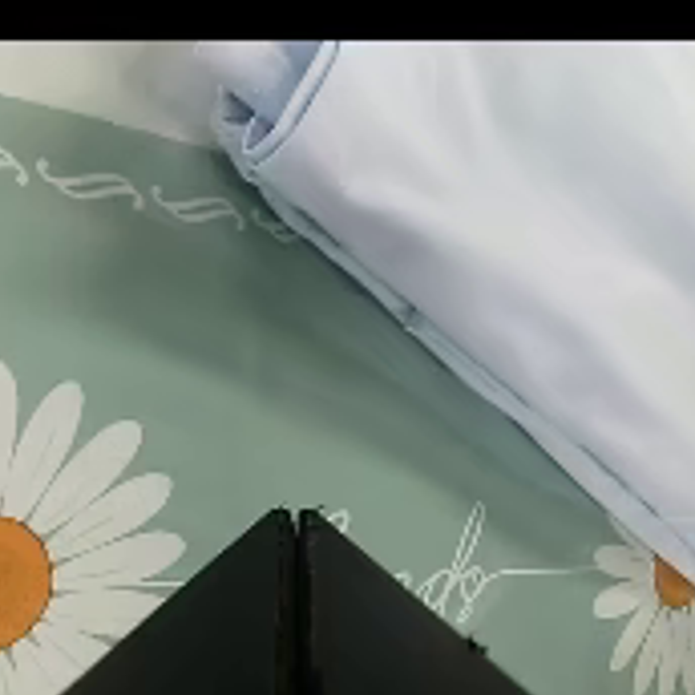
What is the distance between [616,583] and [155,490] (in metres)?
0.224

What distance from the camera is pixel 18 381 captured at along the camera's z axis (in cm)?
26.8

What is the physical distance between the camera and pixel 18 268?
0.269 meters

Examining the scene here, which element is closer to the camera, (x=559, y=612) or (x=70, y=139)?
(x=70, y=139)

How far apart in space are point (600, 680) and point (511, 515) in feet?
0.308

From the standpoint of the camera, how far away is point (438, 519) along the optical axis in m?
0.360

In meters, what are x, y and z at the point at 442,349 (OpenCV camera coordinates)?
(0.035, 0.001, 0.361)

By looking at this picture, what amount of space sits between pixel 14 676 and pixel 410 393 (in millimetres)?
164

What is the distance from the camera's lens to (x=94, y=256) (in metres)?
0.282

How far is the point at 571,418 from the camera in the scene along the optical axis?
0.365m

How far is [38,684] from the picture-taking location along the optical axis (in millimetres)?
268

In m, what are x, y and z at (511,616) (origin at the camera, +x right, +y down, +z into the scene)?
(0.065, 0.106, 0.382)

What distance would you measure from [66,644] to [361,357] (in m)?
0.136

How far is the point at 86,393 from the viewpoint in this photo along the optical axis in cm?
28.0

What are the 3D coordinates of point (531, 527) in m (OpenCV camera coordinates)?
(0.074, 0.072, 0.389)

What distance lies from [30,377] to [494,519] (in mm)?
191

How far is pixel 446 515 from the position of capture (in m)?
0.363

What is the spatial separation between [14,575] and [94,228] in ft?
0.335

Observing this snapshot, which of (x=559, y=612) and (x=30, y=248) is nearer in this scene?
(x=30, y=248)

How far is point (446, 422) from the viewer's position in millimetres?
364
